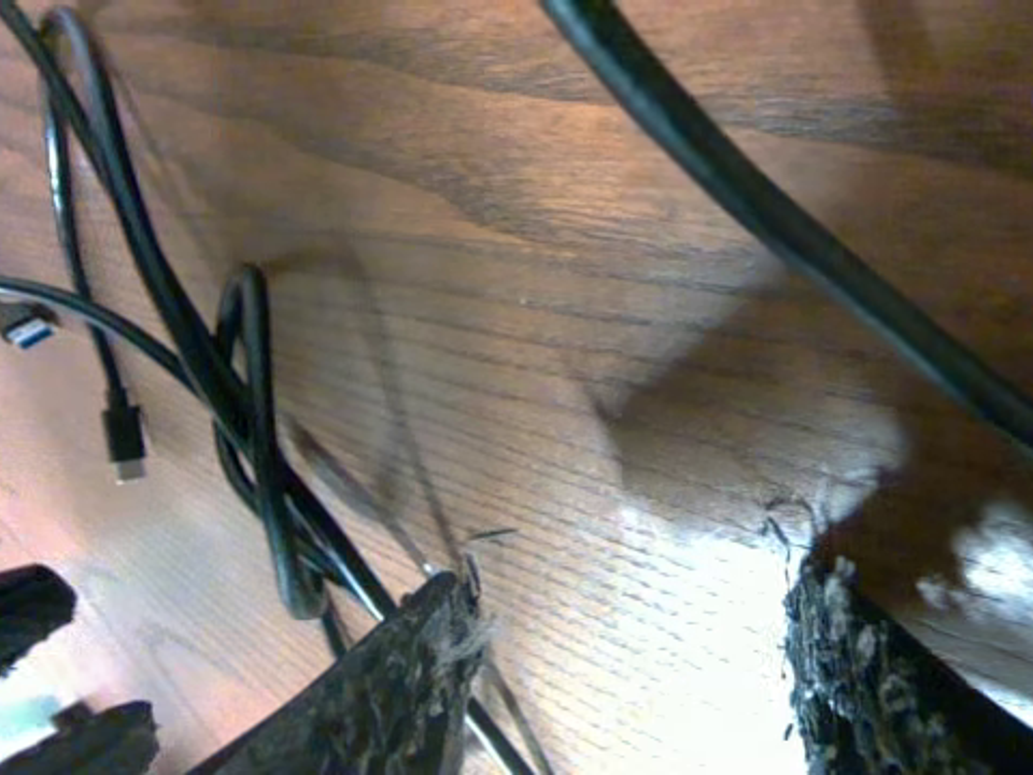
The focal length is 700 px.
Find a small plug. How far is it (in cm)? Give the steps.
Location: (121, 418)
Edges: (118, 395), (131, 478)
Size in the image = sqrt((131 - 118)^2 + (478 - 395)^2) = 84 px
Actual size ≈ 3.0 cm
Depth = focal length * actual size / size in the image = 700 * 3.0 / 84 = 25.0 cm
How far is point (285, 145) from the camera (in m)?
0.136
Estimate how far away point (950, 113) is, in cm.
6.8
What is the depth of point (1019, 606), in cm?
8.0
